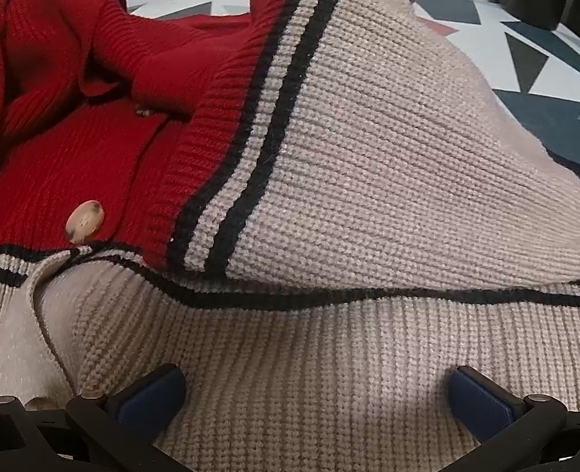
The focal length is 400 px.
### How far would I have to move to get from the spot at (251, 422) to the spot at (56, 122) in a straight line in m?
0.24m

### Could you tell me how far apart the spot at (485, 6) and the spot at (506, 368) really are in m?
0.53m

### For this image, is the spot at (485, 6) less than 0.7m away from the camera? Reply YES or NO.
YES

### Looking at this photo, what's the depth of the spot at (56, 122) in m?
0.25m

